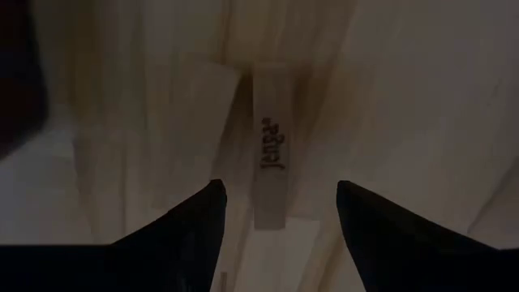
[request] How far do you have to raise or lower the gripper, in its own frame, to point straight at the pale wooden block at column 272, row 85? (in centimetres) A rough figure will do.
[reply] 4 cm up
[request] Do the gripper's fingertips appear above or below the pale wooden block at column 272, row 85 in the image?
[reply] below
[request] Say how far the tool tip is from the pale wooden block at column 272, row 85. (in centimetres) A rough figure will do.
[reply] roughly 4 cm
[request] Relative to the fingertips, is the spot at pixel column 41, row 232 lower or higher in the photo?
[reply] lower
